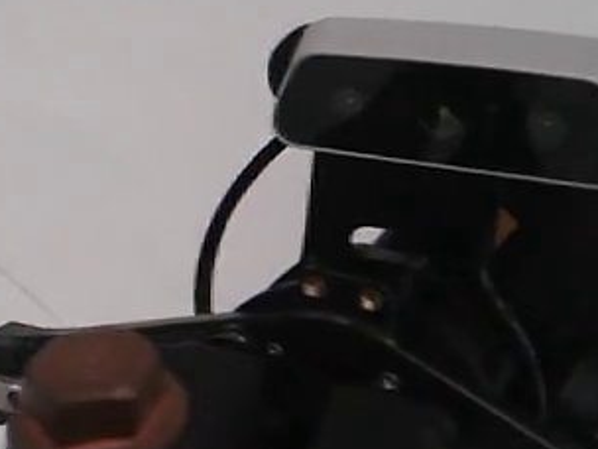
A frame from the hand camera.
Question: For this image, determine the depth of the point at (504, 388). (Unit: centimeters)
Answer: 20.4 cm

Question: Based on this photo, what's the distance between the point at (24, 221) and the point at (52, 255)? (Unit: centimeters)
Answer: 3.1 cm

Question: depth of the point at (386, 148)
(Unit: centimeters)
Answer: 18.9 cm

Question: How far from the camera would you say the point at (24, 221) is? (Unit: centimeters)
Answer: 67.2 cm

